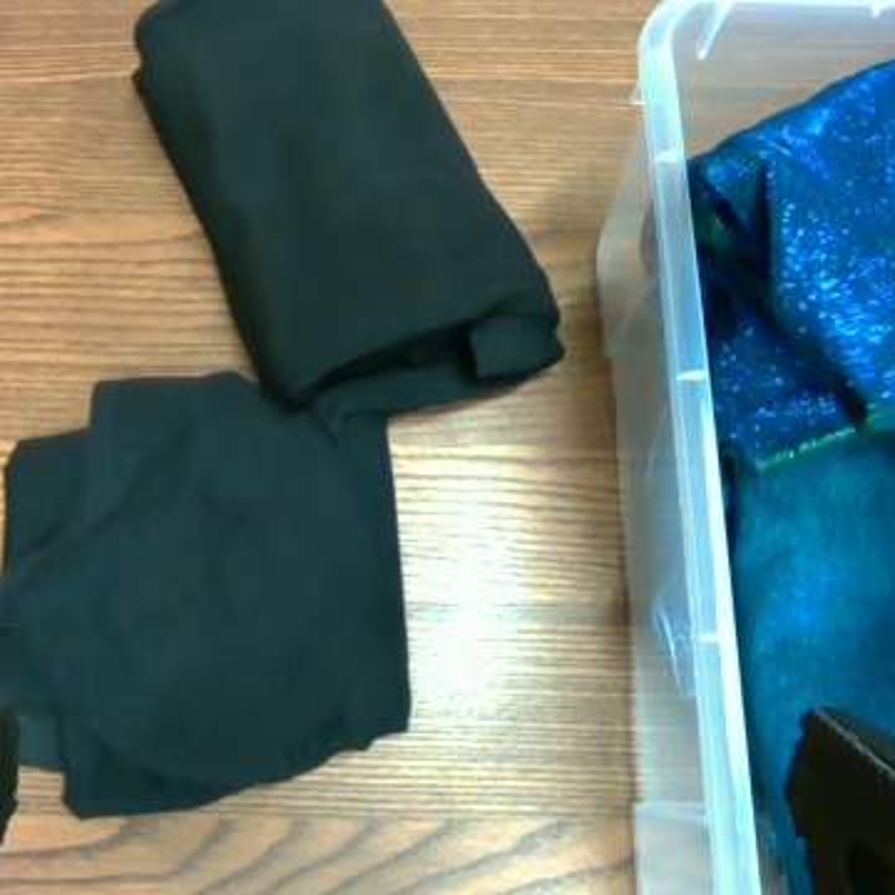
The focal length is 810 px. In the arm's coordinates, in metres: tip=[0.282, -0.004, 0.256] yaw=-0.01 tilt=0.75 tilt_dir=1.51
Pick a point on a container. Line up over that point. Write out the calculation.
Container: at (742, 58)
Where the gripper would land: (372, 706)
Gap right in the picture ≈ 0.138 m
Gap up in the picture ≈ 0.239 m
Picture right, in the arm's axes = (cos(yaw), sin(yaw)) = (cos(-0.01), sin(-0.01)) = (1.000, -0.010)
Picture up, in the arm's axes = (-sin(yaw), cos(yaw)) = (0.010, 1.000)
Move = gap right * picture right + gap up * picture up = 0.138 * (1.000, -0.010) + 0.239 * (0.010, 1.000) = (0.140, 0.238) m
Target = tip + move = (0.282, -0.004) + (0.140, 0.238) = (0.422, 0.234) m
Distance to move = sqrt(0.140^2 + 0.238^2) = 0.276 m
Lined up before the move (within 0.02 m)? 0.276 >= 0.02, so no
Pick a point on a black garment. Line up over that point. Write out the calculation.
Black garment: at (389, 297)
Where the gripper would land: (372, 706)
Gap right in the picture ≈ 0.004 m
Gap up in the picture ≈ 0.162 m
Picture right, in the arm's axes = (cos(yaw), sin(yaw)) = (cos(-0.01), sin(-0.01)) = (1.000, -0.010)
Picture up, in the arm's axes = (-sin(yaw), cos(yaw)) = (0.010, 1.000)
Move = gap right * picture right + gap up * picture up = 0.004 * (1.000, -0.010) + 0.162 * (0.010, 1.000) = (0.006, 0.162) m
Target = tip + move = (0.282, -0.004) + (0.006, 0.162) = (0.288, 0.158) m
Distance to move = sqrt(0.006^2 + 0.162^2) = 0.162 m
Lined up before the move (within 0.02 m)? 0.162 >= 0.02, so no
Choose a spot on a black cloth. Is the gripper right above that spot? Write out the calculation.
Black cloth: at (195, 605)
Where the gripper would land: (372, 706)
Gap right in the picture ≈ -0.070 m
Gap up in the picture ≈ 0.037 m
Picture right, in the arm's axes = (cos(yaw), sin(yaw)) = (cos(-0.01), sin(-0.01)) = (1.000, -0.010)
Picture up, in the arm's axes = (-sin(yaw), cos(yaw)) = (0.010, 1.000)
Move = gap right * picture right + gap up * picture up = -0.070 * (1.000, -0.010) + 0.037 * (0.010, 1.000) = (-0.070, 0.038) m
Target = tip + move = (0.282, -0.004) + (-0.070, 0.038) = (0.212, 0.034) m
Distance to move = sqrt((-0.070)^2 + 0.038^2) = 0.080 m
Lined up (within 0.02 m)? 0.080 >= 0.02, so no
